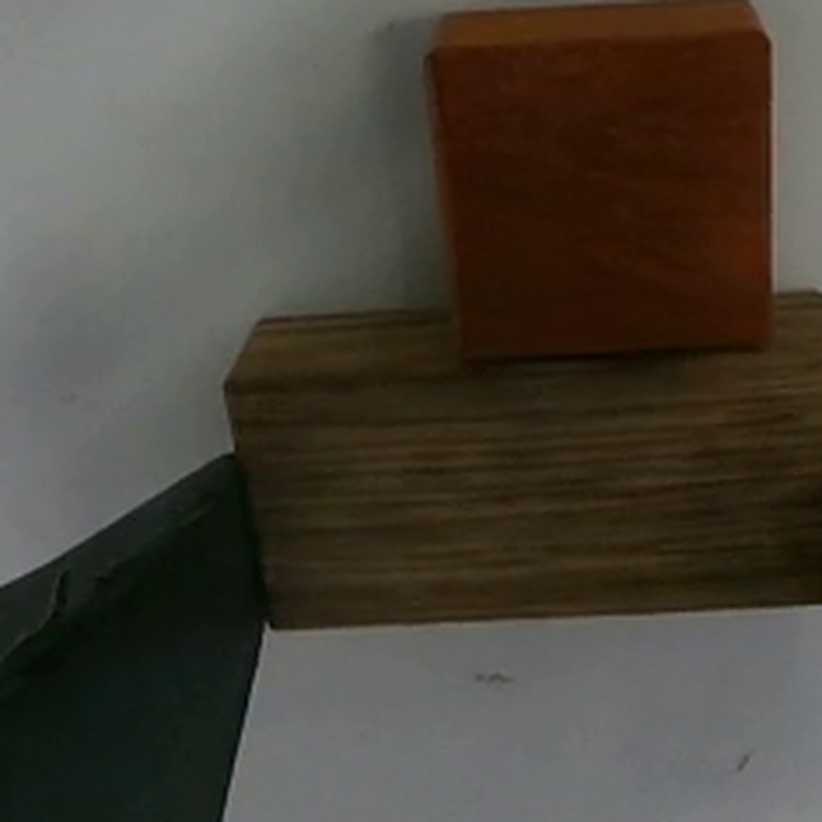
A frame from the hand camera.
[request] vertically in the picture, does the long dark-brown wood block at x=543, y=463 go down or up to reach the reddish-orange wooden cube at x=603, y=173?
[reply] Up
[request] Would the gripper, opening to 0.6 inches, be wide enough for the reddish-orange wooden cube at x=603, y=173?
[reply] Nope
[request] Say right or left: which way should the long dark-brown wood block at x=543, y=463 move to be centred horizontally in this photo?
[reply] Left
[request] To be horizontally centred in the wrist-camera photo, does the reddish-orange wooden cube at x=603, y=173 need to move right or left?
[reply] Left
